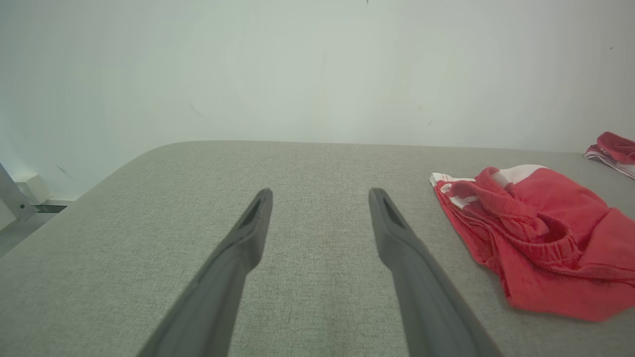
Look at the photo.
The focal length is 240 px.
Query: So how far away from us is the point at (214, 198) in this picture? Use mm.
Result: 297 mm
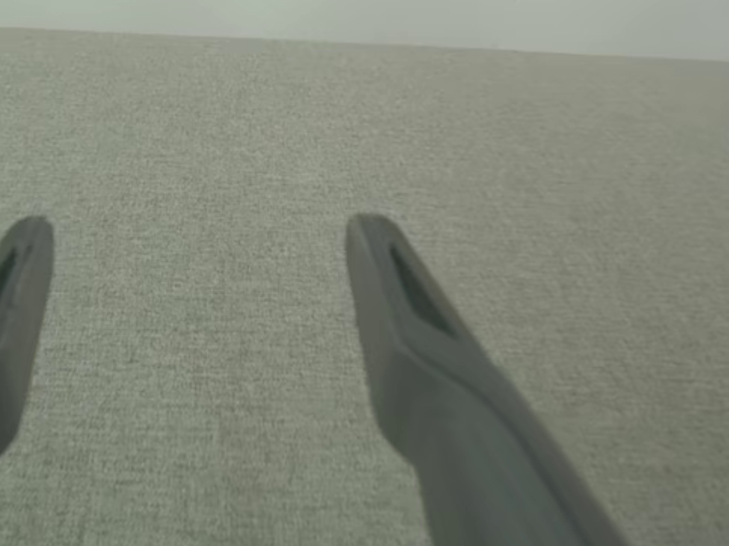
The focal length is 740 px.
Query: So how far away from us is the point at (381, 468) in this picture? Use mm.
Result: 213 mm
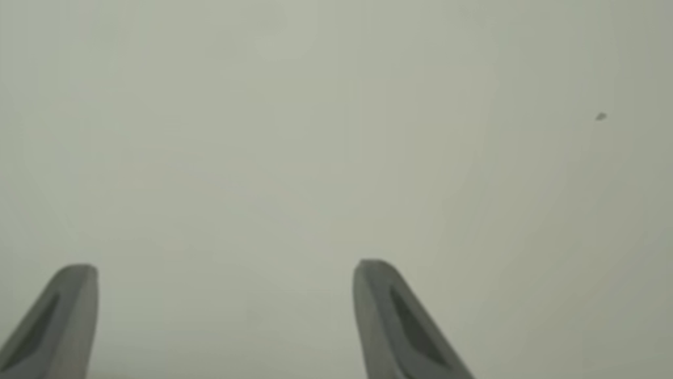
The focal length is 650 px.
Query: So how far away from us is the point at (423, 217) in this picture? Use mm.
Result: 514 mm
